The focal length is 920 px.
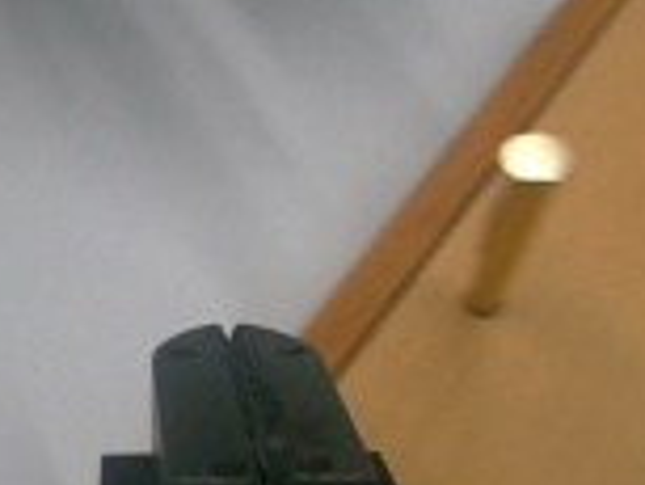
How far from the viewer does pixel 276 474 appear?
7.6cm

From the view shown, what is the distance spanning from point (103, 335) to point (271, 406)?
0.100 meters

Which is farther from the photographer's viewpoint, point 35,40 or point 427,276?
point 35,40

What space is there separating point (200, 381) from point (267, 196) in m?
0.106

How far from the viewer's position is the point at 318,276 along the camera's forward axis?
0.617 ft

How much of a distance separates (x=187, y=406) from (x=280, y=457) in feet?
0.042

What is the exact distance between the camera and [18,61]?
0.690 feet

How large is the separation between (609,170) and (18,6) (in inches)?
5.39

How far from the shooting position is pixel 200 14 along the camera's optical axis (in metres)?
0.218

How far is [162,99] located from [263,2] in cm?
3.5

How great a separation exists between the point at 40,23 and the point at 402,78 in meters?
0.085

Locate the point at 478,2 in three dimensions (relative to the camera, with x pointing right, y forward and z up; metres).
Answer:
(0.033, 0.222, 0.053)

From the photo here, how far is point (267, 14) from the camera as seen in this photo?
0.219 metres

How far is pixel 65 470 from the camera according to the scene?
0.544ft

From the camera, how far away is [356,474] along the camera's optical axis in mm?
77

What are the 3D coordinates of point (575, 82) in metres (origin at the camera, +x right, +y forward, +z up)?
(0.048, 0.197, 0.031)

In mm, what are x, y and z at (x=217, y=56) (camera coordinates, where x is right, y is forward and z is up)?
(-25, 213, 42)

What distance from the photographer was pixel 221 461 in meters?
0.077

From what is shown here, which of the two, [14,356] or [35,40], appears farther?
[35,40]

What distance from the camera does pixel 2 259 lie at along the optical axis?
0.186 metres
